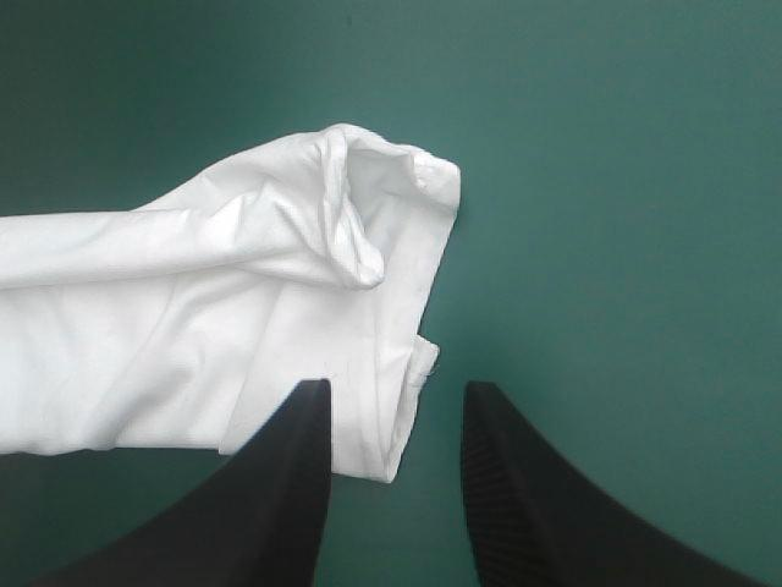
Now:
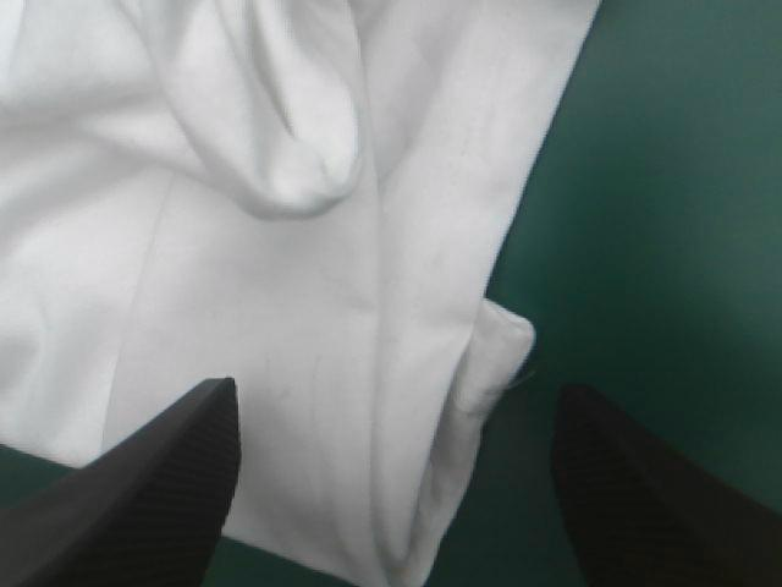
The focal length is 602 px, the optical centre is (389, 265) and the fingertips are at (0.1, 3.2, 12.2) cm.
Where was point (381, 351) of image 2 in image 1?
[375, 357]
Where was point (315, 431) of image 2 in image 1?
[348, 394]
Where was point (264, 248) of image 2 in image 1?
[326, 313]
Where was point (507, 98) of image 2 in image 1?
[422, 253]
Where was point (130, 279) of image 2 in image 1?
[252, 333]
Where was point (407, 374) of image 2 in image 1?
[385, 368]
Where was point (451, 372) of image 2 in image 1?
[405, 366]
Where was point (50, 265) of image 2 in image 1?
[211, 327]
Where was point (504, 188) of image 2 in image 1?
[422, 290]
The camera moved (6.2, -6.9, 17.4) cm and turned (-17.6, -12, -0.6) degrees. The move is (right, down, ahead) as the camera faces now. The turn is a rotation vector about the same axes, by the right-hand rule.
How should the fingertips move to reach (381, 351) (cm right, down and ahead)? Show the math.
Same point in image 1: (375, 357)
Lens distortion: small
Without the rotation = (375, 357) rotated by (17.6, 12, 0.6) degrees = (503, 170)
Shift in y = 170 - 351 = -181 px
Pixels from centre = 170 - 265 = -95 px
Depth = (focal length * move down - pixels from centre * move ahead) / shift = (602 * (-6.9) - (-95) * 17.4) / (-181) = (-4153.8 - (-1653)) / (-181) = -2500.8 / (-181) = 13.8 cm
Right of the camera = (x - centre x) * depth / focal length = (381 - 389) * 13.8 / 602 = -0.2 cm
Down from the camera = (y - centre y) * depth / focal length = (351 - 265) * 13.8 / 602 = 2.0 cm
Offset = (right, down, depth) - fingertips = (-0.2, 2.0, 13.8) - (0.1, 3.2, 12.2) = (-0.3, -1.2, 1.6) cm
If I closed now, would that point be between the fingertips? no
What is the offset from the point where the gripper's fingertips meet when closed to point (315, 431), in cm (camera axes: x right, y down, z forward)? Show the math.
Same point in image 1: (348, 394)
Lens distortion: small
Without the rotation = (348, 394) rotated by (17.6, 12, 0.6) degrees = (475, 207)
Shift in y = 207 - 431 = -224 px
Pixels from centre = 207 - 265 = -58 px
Depth = (focal length * move down - pixels from centre * move ahead) / shift = (602 * (-6.9) - (-58) * 17.4) / (-224) = (-4153.8 - (-1009.2)) / (-224) = -3144.6 / (-224) = 14.0 cm
Right of the camera = (x - centre x) * depth / focal length = (315 - 389) * 14.0 / 602 = -1.7 cm
Down from the camera = (y - centre y) * depth / focal length = (431 - 265) * 14.0 / 602 = 3.9 cm
Offset = (right, down, depth) - fingertips = (-1.7, 3.9, 14.0) - (0.1, 3.2, 12.2) = (-1.8, 0.7, 1.8) cm
If I closed now, would that point be between the fingertips? maybe
